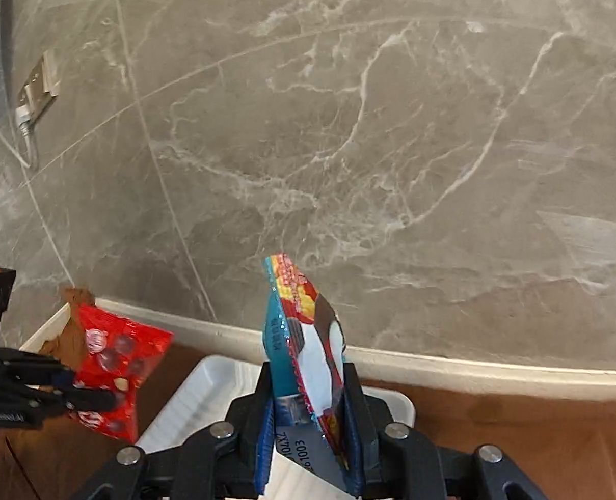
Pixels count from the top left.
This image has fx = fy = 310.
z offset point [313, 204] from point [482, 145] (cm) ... 7.3
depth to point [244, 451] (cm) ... 6.6
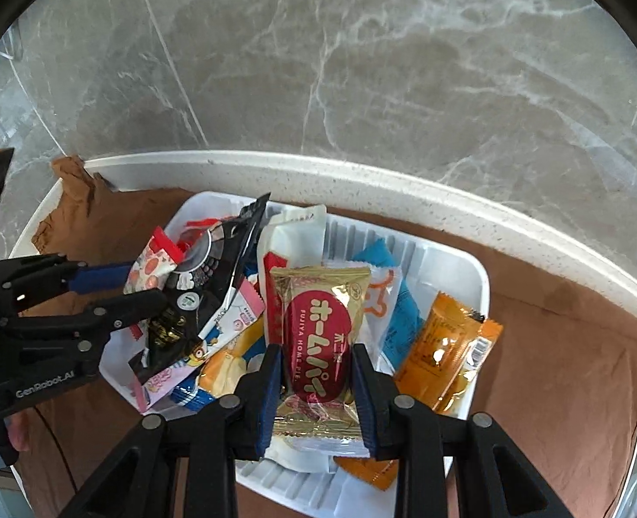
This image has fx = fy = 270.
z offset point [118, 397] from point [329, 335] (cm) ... 5.5
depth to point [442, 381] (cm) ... 11.6
